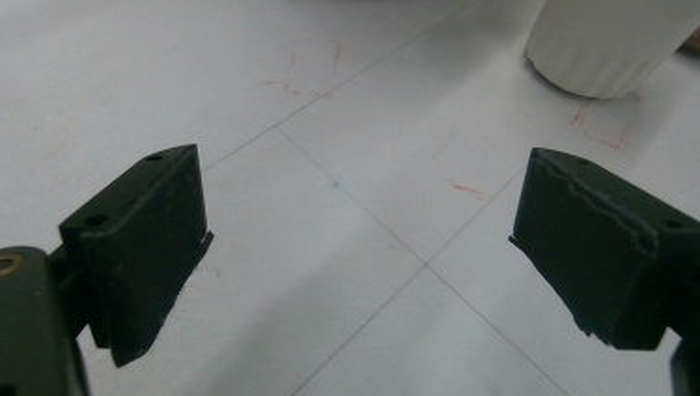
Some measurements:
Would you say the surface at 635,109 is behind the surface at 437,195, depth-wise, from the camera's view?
Yes.
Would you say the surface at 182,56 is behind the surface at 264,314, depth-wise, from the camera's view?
Yes.
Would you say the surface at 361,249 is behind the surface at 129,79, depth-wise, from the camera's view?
No.
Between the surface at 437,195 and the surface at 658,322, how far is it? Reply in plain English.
About 10.8 cm.
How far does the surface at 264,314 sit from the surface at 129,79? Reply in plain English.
About 13.7 cm.
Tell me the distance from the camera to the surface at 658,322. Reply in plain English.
The depth is 7.2 cm.
